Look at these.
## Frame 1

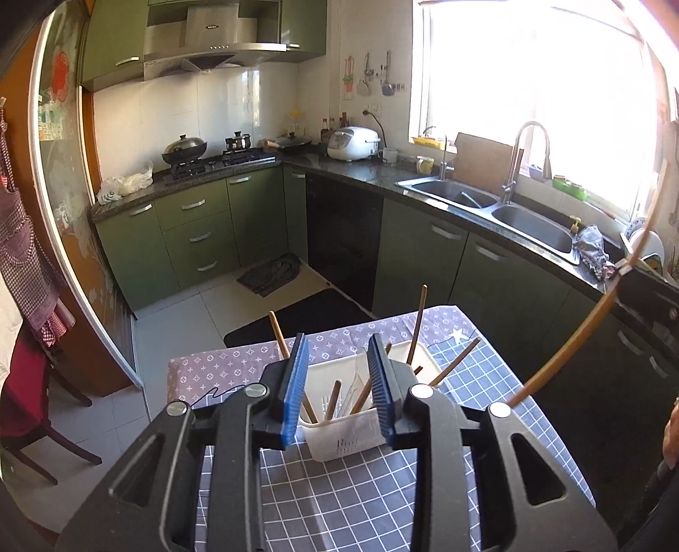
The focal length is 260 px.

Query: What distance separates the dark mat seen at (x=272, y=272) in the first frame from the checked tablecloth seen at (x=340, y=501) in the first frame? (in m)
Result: It comes to 1.732m.
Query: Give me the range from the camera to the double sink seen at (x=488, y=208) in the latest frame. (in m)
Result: It's roughly 0.883m from the lens.
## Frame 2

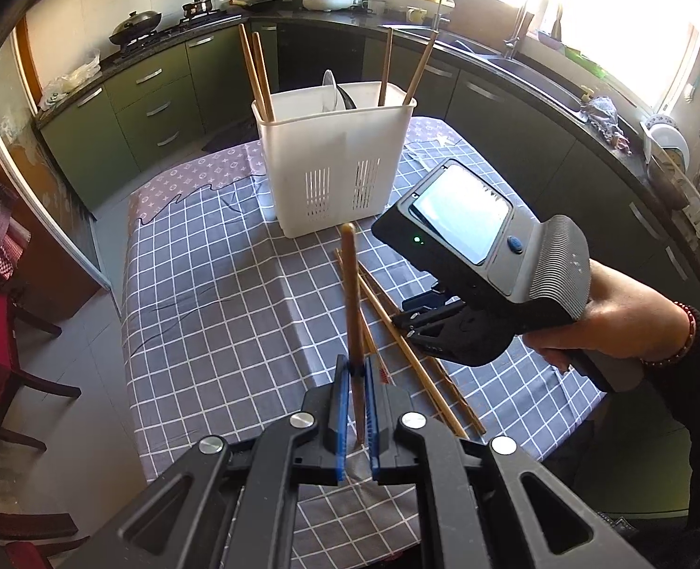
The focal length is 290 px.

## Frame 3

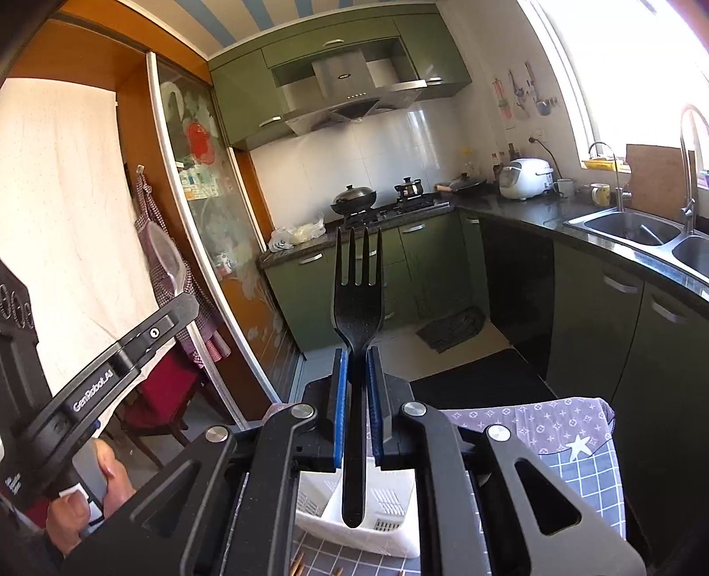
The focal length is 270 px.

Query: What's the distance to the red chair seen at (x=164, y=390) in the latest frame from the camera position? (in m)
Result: Approximately 1.026m.
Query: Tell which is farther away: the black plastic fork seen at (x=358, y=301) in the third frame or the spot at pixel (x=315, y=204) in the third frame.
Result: Farther: the spot at pixel (x=315, y=204) in the third frame
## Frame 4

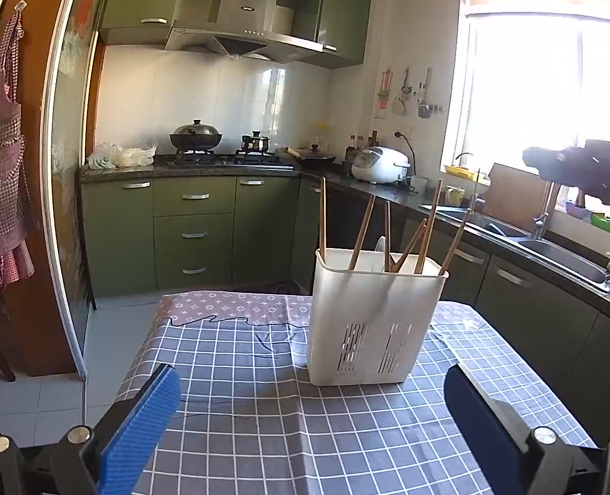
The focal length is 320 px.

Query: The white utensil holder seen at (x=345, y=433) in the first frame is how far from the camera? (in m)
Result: The white utensil holder seen at (x=345, y=433) in the first frame sits about 0.223m away.
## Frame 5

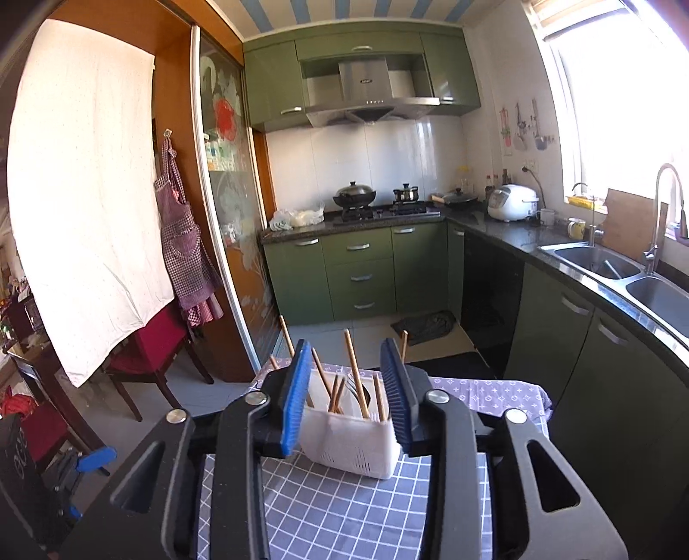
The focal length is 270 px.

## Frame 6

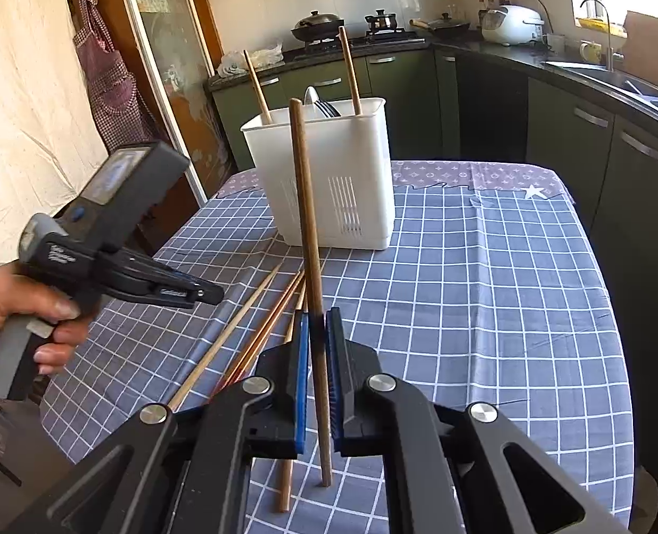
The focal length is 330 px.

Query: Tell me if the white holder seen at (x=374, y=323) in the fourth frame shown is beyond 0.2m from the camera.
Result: yes
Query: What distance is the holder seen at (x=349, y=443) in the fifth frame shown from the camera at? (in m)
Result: Roughly 0.273m.
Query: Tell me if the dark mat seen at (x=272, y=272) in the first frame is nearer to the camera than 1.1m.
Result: no
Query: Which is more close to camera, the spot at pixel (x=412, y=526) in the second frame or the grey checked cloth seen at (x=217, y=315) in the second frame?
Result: The spot at pixel (x=412, y=526) in the second frame, it seems.
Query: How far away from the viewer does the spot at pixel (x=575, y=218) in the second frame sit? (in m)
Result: I'd say 0.676m.
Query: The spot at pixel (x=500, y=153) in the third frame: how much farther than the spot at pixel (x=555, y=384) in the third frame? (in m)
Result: By about 0.604m.
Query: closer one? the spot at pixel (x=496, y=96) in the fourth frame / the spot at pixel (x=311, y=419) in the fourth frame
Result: It looks like the spot at pixel (x=311, y=419) in the fourth frame is nearer.
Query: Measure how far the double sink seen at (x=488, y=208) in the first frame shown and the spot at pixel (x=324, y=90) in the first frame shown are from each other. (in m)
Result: Just about 1.594m.
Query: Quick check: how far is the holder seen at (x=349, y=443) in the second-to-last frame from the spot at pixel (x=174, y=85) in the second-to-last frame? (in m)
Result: Roughly 1.619m in a straight line.
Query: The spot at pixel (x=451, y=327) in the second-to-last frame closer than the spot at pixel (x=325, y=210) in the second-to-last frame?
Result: yes
